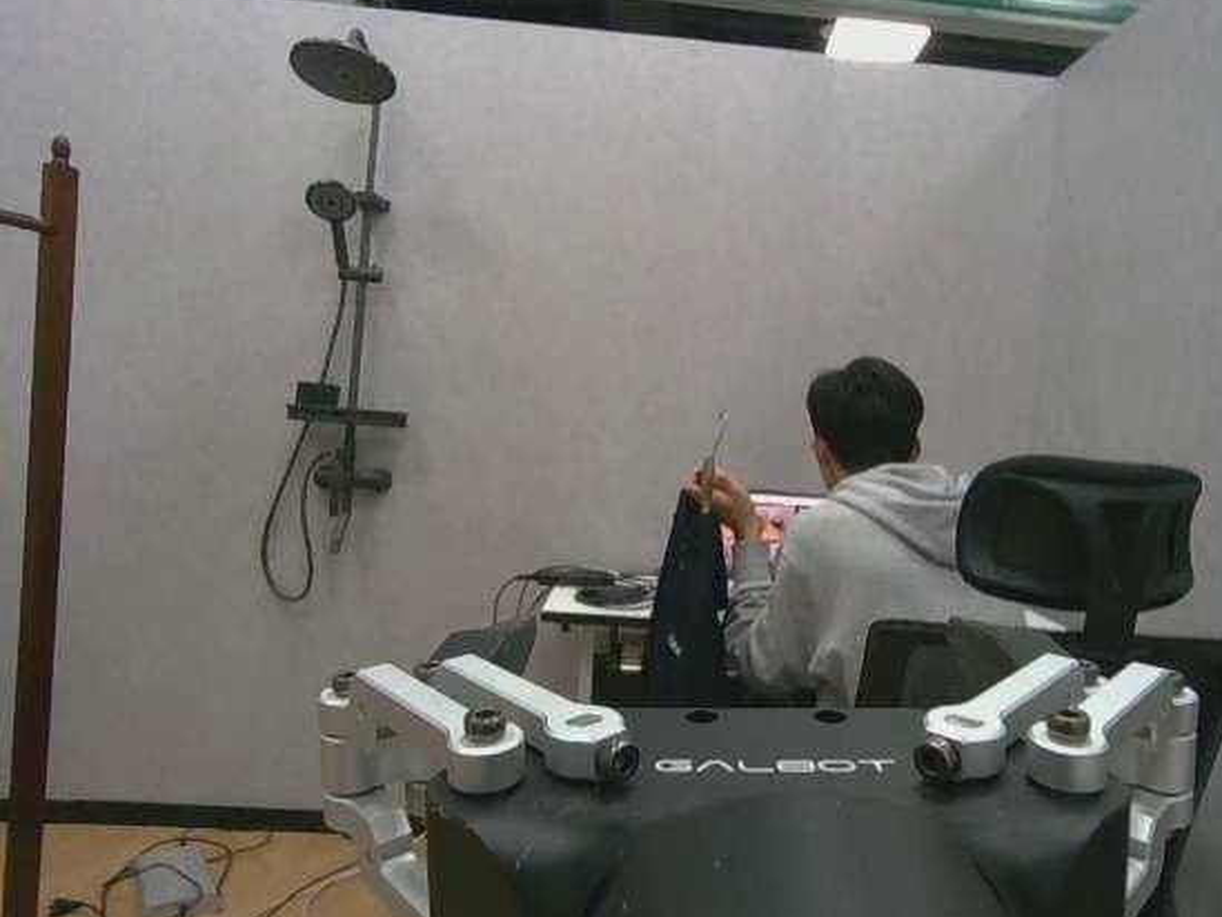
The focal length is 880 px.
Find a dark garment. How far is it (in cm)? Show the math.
Position in the image: (684, 651)
Endpoints: (655, 599), (726, 601)
Apparent span = sqrt((726 - 655)^2 + (601 - 599)^2) = 71 px
Physical span ≈ 11.9 cm
Distance from the camera = focal length * physical span / apparent span = 880 * 11.9 / 71 = 147.5 cm
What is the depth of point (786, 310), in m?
2.41
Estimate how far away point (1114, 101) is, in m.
2.14
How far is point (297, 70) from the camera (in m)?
1.97
